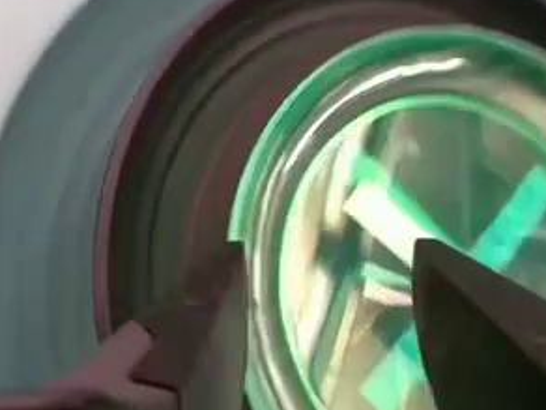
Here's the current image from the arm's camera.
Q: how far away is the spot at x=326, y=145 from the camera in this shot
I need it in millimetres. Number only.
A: 164
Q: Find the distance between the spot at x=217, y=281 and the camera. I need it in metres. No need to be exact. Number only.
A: 0.09
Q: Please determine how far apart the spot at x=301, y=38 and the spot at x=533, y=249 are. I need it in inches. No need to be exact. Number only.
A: 4
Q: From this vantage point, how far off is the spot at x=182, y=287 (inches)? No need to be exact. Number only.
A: 3
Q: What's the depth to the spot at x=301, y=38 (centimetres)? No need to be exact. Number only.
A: 17
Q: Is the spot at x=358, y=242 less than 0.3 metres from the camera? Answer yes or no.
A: Yes
